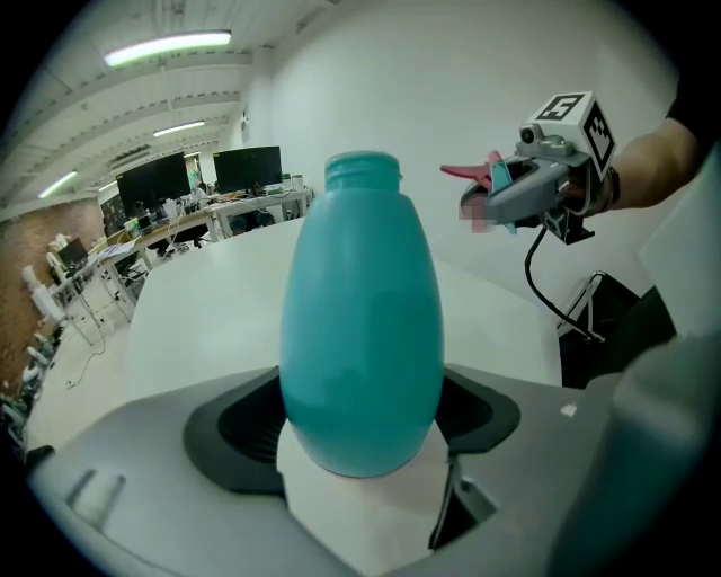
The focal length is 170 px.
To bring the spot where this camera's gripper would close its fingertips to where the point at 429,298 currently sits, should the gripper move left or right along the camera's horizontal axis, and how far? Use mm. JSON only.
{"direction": "right", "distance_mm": 22}

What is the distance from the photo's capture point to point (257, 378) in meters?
0.07

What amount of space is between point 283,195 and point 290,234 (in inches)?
47.80

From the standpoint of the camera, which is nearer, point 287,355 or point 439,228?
point 287,355

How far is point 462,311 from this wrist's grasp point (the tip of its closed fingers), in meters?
0.20

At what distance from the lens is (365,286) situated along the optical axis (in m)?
0.06

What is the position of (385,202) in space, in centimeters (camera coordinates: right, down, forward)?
(1.1, -3.4, 6.7)

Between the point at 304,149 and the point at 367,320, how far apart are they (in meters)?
2.10

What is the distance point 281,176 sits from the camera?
4.630 ft

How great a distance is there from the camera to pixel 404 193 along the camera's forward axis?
1.04m

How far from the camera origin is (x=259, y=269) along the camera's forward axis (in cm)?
32.5

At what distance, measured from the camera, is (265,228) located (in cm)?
54.0

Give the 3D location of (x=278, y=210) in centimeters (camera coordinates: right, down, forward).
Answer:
(-107.1, -98.0, 202.0)

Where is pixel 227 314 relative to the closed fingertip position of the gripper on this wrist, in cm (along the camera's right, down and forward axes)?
(-21.2, -0.6, 11.0)

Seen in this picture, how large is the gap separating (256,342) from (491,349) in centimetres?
30.5

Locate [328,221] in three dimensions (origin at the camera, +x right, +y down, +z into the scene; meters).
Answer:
(-0.013, -0.026, 0.068)

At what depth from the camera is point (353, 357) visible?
6.1cm

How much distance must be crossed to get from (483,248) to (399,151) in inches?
31.55

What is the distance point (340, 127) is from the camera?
109.1 cm

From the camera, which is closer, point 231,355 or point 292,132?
point 231,355

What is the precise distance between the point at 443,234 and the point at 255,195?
1.61 metres

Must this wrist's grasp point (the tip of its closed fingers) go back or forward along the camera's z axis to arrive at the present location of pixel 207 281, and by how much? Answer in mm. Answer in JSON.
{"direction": "forward", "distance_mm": 176}

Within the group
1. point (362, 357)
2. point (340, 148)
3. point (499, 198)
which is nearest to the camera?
point (362, 357)

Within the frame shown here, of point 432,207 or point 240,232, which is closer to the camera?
point 432,207

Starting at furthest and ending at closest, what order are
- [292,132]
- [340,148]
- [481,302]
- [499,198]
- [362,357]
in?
[292,132] > [340,148] > [481,302] > [499,198] > [362,357]

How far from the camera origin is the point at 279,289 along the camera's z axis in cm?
27.9
